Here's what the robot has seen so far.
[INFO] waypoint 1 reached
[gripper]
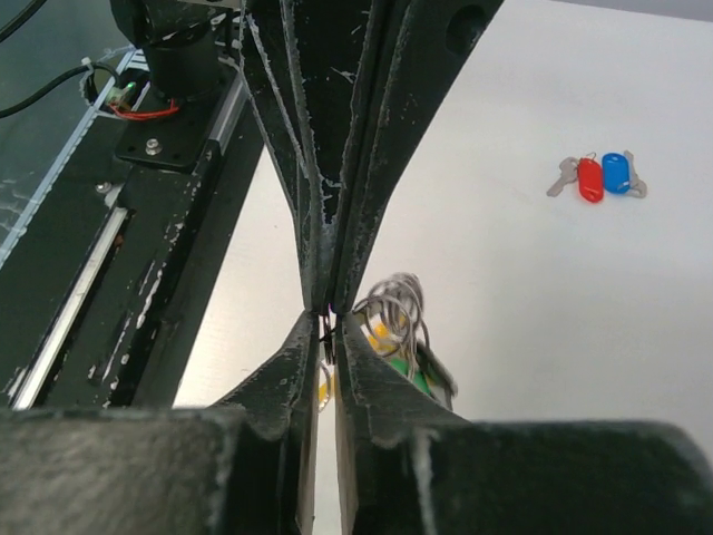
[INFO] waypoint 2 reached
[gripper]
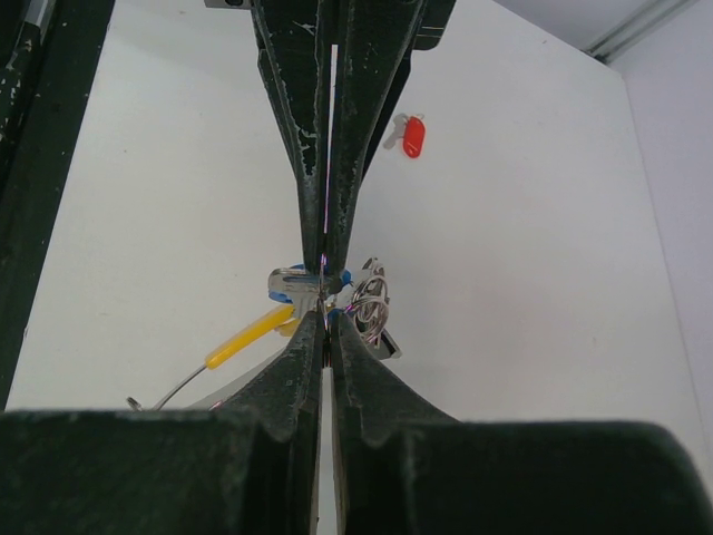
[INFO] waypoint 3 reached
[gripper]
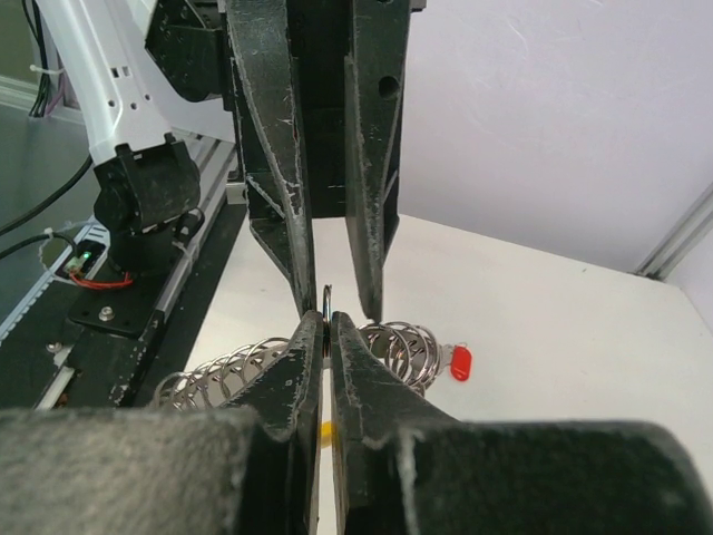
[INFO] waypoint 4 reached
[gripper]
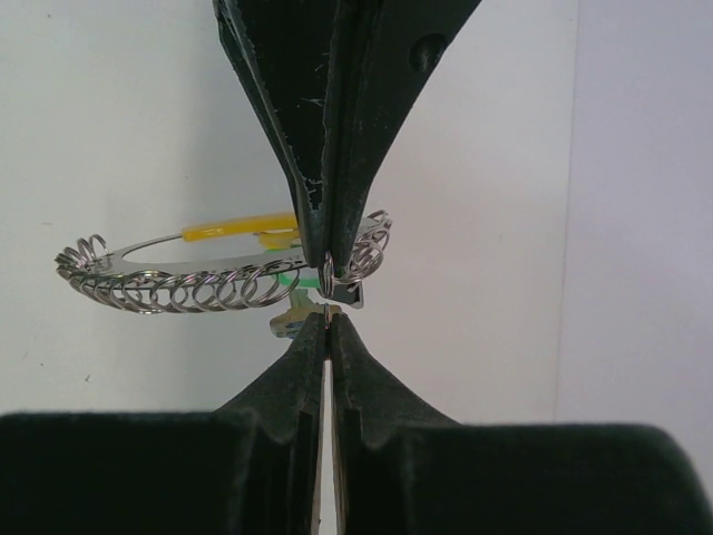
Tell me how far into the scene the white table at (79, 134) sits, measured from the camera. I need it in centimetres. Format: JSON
{"answer_cm": 27.6}
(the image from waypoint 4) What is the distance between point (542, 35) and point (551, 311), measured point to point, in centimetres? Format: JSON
{"answer_cm": 37.9}
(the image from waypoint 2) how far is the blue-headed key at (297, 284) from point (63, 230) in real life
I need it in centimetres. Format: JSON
{"answer_cm": 22.5}
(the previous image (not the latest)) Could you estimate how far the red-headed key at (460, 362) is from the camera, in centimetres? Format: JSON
{"answer_cm": 53.8}
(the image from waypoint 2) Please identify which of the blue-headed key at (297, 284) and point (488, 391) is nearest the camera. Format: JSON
{"answer": "blue-headed key at (297, 284)"}
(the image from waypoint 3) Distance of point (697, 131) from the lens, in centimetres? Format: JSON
{"answer_cm": 71.0}
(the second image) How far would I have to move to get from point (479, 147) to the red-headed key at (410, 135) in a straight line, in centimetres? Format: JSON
{"answer_cm": 9.9}
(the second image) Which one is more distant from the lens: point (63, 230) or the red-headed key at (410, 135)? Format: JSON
{"answer": "red-headed key at (410, 135)"}
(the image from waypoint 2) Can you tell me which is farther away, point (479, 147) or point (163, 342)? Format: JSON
{"answer": "point (479, 147)"}
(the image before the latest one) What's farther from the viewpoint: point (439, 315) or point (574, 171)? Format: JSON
{"answer": "point (574, 171)"}
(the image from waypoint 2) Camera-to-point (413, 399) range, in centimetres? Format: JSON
{"answer_cm": 8.3}
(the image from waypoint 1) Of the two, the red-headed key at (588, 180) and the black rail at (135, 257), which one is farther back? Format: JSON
{"answer": "red-headed key"}
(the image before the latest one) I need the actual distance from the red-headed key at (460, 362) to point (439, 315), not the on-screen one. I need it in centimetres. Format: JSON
{"answer_cm": 7.4}
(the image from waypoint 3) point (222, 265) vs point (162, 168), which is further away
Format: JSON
{"answer": "point (222, 265)"}
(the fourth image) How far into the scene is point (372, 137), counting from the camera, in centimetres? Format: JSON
{"answer_cm": 11.1}
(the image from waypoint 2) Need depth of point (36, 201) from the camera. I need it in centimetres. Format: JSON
{"answer_cm": 30.0}
